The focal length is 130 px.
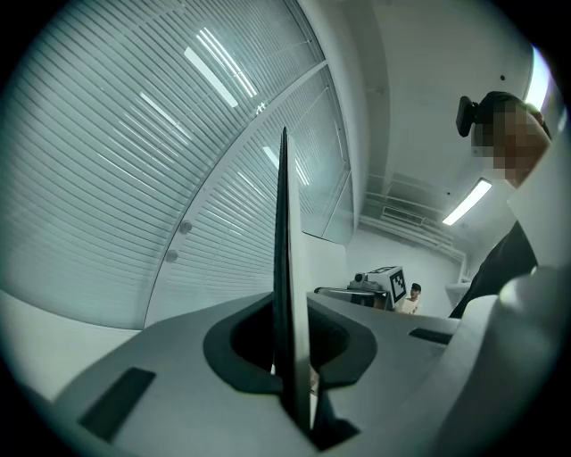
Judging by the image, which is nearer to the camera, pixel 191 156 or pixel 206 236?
pixel 191 156

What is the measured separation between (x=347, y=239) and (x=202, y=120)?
324.5 centimetres

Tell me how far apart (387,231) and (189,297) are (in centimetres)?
420.8

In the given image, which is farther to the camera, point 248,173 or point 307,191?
point 307,191

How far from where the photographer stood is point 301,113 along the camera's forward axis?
2.064 ft

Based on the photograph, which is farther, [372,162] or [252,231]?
[372,162]

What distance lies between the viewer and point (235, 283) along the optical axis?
25.92 inches

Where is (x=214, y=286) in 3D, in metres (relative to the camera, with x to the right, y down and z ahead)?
(-0.331, 0.276, 0.554)

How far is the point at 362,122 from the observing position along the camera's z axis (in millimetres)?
1456

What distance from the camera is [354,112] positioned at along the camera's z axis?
1.13m

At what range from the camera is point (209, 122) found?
33.3cm

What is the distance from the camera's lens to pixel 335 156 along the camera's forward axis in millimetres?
1162

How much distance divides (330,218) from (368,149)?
176.0 cm

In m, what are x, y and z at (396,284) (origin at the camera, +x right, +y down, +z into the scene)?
(0.222, 0.114, 0.214)

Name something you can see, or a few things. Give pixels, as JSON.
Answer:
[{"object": "notebook", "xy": [284, 250]}]

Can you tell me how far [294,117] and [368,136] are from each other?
2164mm

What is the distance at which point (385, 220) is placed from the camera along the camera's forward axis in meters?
3.03

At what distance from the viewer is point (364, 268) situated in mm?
3252
